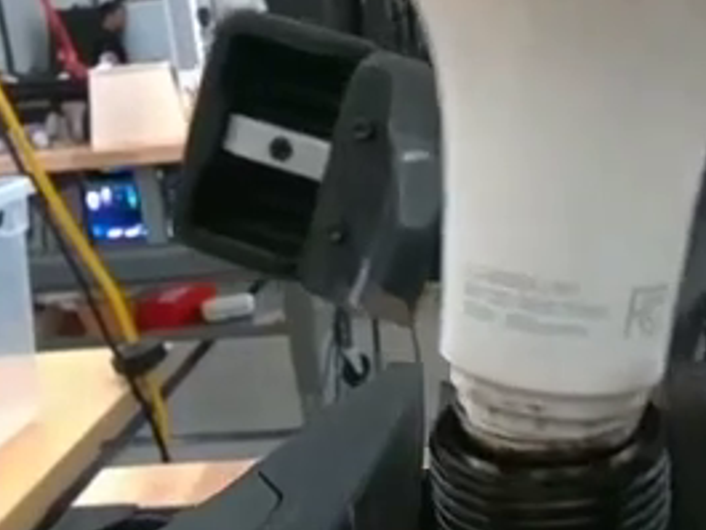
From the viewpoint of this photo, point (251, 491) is 0.07 m away.
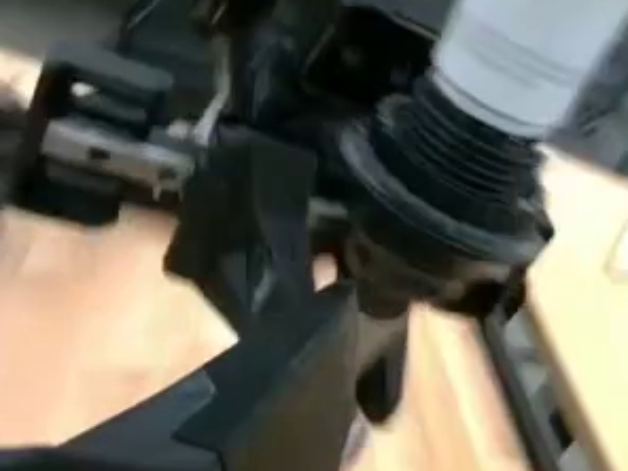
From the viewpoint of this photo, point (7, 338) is 0.48 m away.
